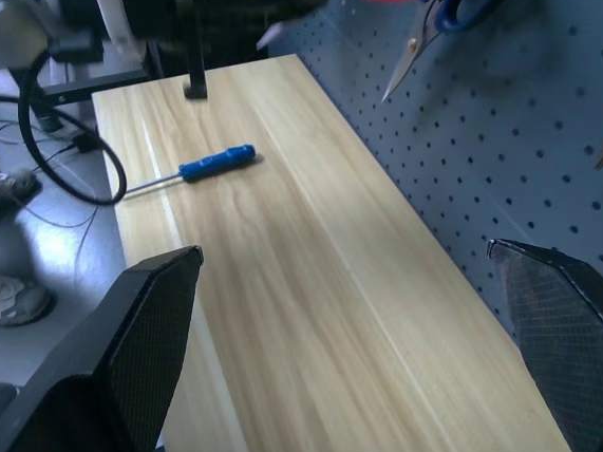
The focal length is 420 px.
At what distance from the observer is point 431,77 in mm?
352

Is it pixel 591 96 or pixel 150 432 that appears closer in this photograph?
pixel 150 432

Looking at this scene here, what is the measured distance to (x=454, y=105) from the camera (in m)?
0.34

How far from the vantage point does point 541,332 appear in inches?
3.24

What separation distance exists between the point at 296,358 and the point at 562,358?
0.29 m

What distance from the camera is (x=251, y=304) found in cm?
37.1

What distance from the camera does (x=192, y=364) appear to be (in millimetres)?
337

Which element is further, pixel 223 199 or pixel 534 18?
pixel 223 199

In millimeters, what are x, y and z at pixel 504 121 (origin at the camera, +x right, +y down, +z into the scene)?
(145, -75, 293)

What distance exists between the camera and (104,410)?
62 mm

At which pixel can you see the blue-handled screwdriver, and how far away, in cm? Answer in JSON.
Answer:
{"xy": [217, 164], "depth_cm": 46.3}

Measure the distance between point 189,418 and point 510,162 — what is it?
11.98 inches

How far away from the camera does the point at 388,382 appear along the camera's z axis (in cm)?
33.5

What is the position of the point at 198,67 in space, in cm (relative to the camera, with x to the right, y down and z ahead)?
(-5.7, -8.8, 23.0)

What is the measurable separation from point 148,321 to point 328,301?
1.023 ft

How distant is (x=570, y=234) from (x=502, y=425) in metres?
0.16

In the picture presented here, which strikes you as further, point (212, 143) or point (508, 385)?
point (212, 143)

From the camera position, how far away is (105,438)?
66mm
